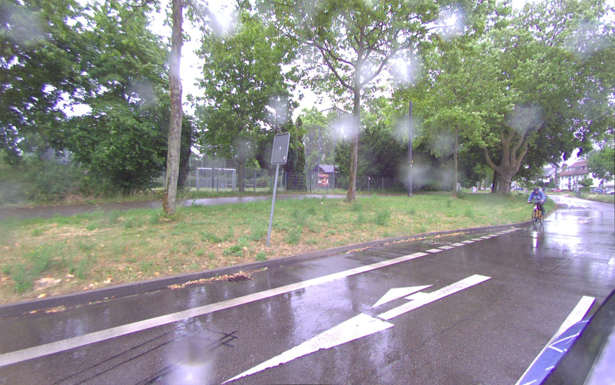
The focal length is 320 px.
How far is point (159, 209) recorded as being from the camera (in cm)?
823

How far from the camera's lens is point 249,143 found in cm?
1968

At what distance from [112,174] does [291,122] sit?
10.8 m

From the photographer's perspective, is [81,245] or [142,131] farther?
[142,131]

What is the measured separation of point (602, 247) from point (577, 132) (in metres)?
30.0

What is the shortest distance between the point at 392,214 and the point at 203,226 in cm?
767

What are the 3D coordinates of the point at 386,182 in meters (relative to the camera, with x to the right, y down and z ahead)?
(8.29, -0.66, 31.83)

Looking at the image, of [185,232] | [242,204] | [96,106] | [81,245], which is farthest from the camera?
[96,106]

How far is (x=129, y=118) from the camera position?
1381cm

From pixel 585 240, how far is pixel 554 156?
27.6 metres

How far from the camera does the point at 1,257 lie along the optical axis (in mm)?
4972

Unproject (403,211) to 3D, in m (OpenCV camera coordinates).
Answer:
(4.23, 0.94, 13.50)

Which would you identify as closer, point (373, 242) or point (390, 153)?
point (373, 242)

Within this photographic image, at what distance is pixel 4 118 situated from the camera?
41.9 ft

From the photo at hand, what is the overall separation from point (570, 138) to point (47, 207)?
41.0m

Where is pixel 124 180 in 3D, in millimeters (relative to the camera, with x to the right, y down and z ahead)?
(-8450, -388, 15019)

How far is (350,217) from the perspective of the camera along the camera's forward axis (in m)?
10.7

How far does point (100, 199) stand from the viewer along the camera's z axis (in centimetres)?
1305

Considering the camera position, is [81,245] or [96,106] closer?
[81,245]

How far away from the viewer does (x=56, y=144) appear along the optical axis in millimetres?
13359

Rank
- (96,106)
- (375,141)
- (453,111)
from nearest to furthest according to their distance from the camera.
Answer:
(96,106), (453,111), (375,141)

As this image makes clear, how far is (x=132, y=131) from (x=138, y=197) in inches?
110

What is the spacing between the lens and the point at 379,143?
2893 cm
